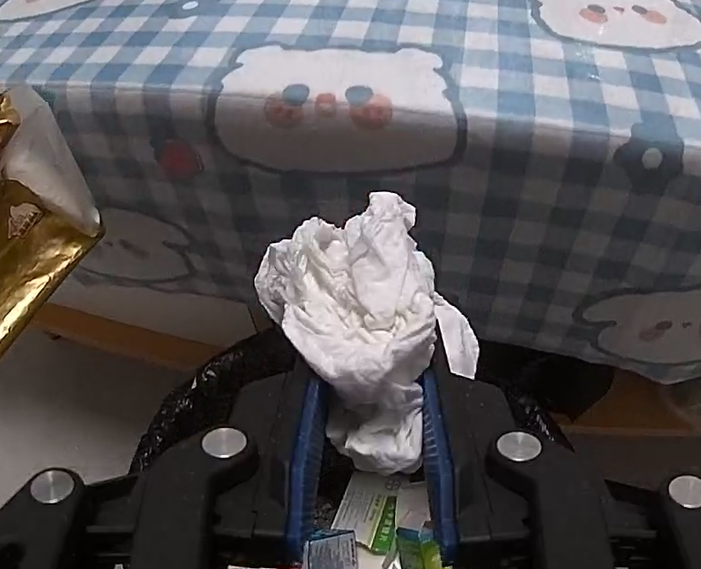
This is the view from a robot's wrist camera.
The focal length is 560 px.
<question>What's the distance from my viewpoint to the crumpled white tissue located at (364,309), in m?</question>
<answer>0.105 m</answer>
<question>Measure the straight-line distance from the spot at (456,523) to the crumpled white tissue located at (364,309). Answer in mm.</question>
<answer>47 mm</answer>
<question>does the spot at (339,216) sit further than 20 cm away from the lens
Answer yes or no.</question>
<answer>yes</answer>
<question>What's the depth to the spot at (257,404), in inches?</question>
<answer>3.7 in</answer>
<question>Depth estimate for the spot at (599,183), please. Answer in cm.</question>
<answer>20.5 cm</answer>
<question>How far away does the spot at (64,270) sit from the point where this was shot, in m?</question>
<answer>0.211 m</answer>
